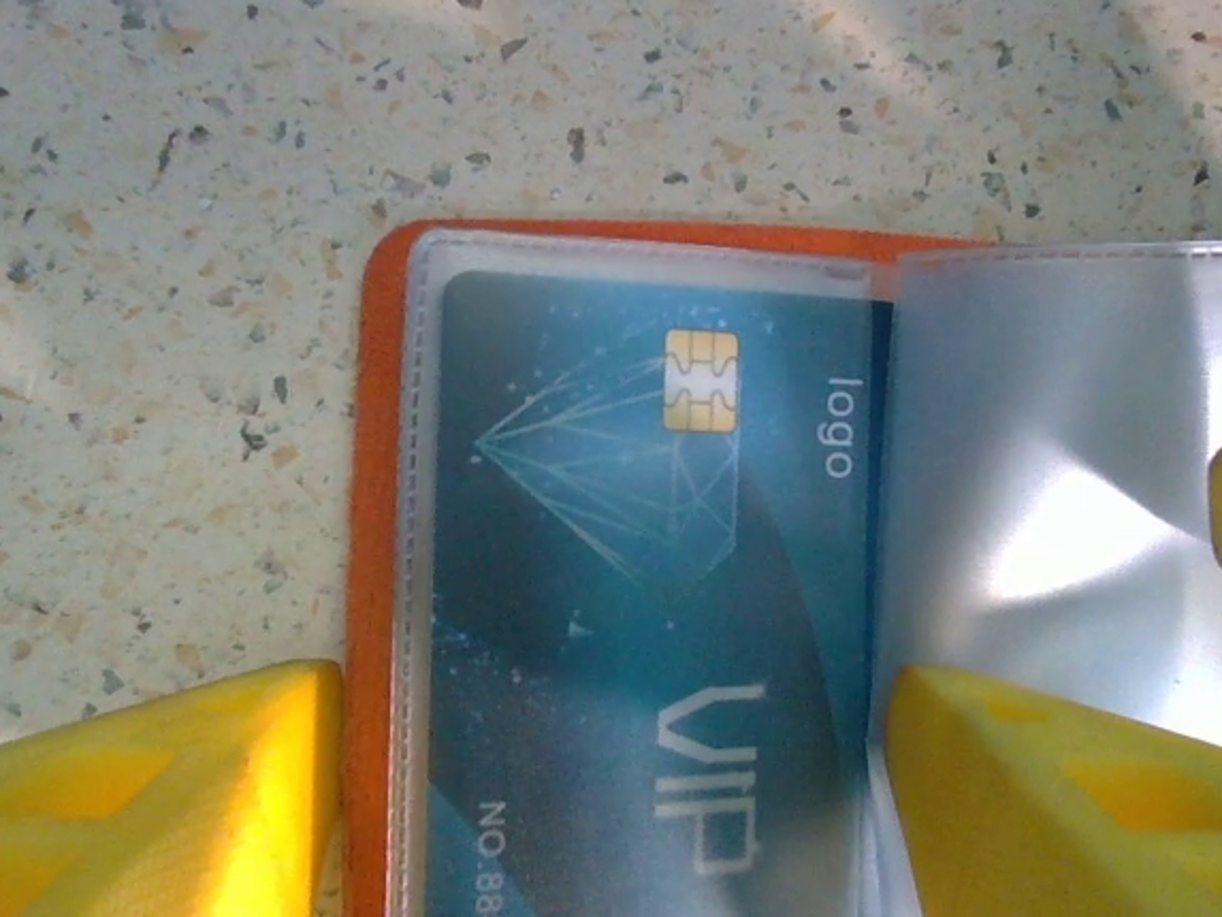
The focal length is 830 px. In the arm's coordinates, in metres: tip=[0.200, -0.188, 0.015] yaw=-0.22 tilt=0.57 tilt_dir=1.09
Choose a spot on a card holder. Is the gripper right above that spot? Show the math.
Card holder: at (374, 596)
Going straight down, the gripper lands at: (614, 709)
Offset right in the picture ≈ -0.026 m
Offset up in the picture ≈ 0.013 m
Picture right, in the arm's axes = (cos(yaw), sin(yaw)) = (cos(-0.22), sin(-0.22)) = (0.976, -0.218)
Picture up, in the arm's axes = (-sin(yaw), cos(yaw)) = (0.218, 0.976)
Move = offset right × picture right + offset up × picture up = -0.026 × (0.976, -0.218) + 0.013 × (0.218, 0.976) = (-0.023, 0.018) m
Goal = tip + move = (0.200, -0.188) + (-0.023, 0.018) = (0.177, -0.170) m
Length of the move = √((-0.023)² + 0.018²) = 0.029 m
Lined up (within 0.02 m)? 0.029 ≥ 0.02, so no
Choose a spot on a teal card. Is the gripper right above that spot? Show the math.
Teal card: at (606, 534)
Going straight down, the gripper lands at: (614, 709)
Offset right in the picture ≈ -0.001 m
Offset up in the picture ≈ 0.019 m
Picture right, in the arm's axes = (cos(yaw), sin(yaw)) = (cos(-0.22), sin(-0.22)) = (0.976, -0.218)
Picture up, in the arm's axes = (-sin(yaw), cos(yaw)) = (0.218, 0.976)
Move = offset right × picture right + offset up × picture up = -0.001 × (0.976, -0.218) + 0.019 × (0.218, 0.976) = (0.003, 0.019) m
Goal = tip + move = (0.200, -0.188) + (0.003, 0.019) = (0.203, -0.169) m
Length of the move = √(0.003² + 0.019²) = 0.019 m
Lined up (within 0.02 m)? 0.019 < 0.02, so yes
